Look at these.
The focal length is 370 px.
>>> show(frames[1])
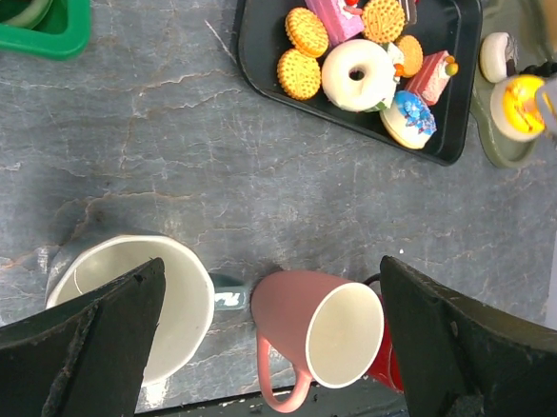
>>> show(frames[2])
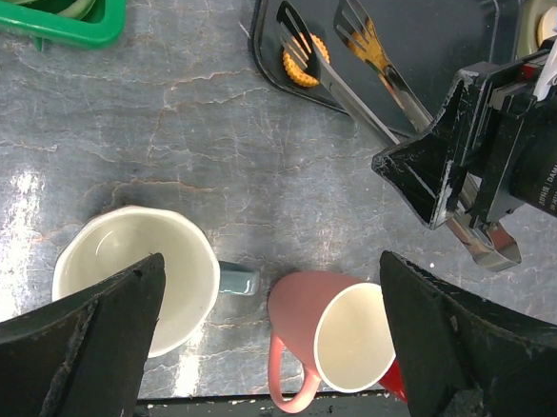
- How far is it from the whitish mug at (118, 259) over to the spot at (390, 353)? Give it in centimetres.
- 22.4 cm
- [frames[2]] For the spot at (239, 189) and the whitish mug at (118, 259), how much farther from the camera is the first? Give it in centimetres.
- 5.3 cm
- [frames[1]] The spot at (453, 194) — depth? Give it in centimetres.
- 53.1 cm
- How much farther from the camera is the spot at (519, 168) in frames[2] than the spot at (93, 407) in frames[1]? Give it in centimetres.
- 10.8 cm
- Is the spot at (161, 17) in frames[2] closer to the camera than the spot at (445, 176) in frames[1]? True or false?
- true
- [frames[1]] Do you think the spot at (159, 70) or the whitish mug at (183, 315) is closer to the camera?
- the whitish mug at (183, 315)
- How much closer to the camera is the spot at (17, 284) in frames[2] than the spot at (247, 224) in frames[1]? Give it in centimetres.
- 8.7 cm
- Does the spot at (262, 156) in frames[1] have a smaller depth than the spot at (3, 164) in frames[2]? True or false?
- false
